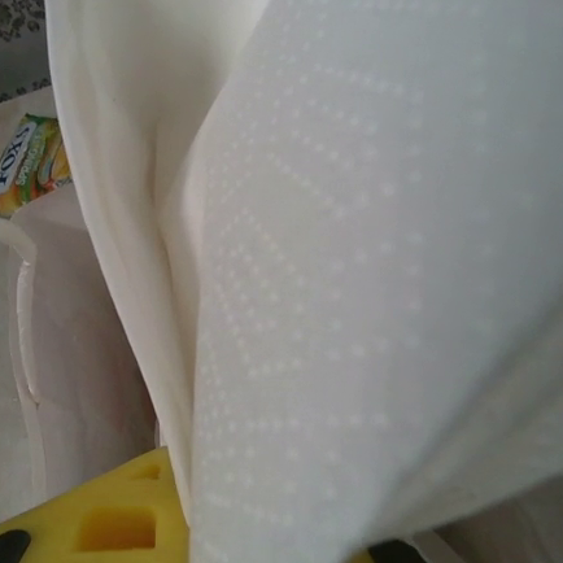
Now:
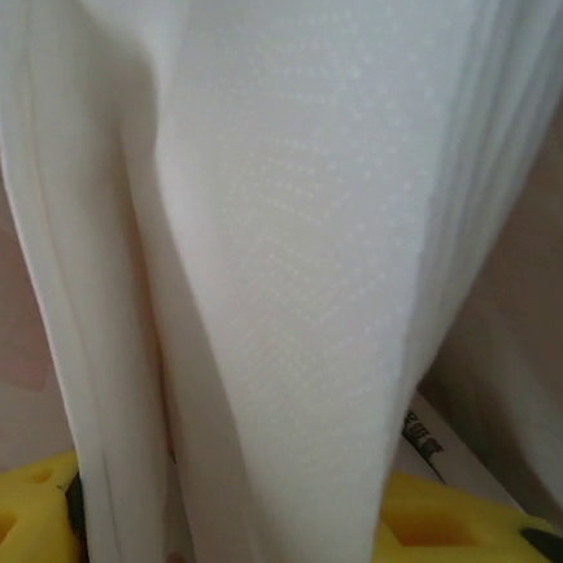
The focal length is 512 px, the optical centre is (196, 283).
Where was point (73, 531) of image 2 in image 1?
on the gripper
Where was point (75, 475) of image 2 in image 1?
on the gripper
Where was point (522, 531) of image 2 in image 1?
on the gripper
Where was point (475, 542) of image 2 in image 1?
on the gripper
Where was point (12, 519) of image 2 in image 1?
on the gripper
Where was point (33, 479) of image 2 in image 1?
on the gripper
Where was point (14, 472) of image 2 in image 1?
on the gripper
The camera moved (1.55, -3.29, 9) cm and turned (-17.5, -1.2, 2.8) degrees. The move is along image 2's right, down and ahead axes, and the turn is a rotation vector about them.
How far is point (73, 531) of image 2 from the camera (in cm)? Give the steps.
In image 1: it moves with the camera, so can't triangulate
Depth by eye ≈ 7.8 cm
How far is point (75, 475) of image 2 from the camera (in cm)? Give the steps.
In image 1: it moves with the camera, so can't triangulate
Depth by eye ≈ 8.0 cm
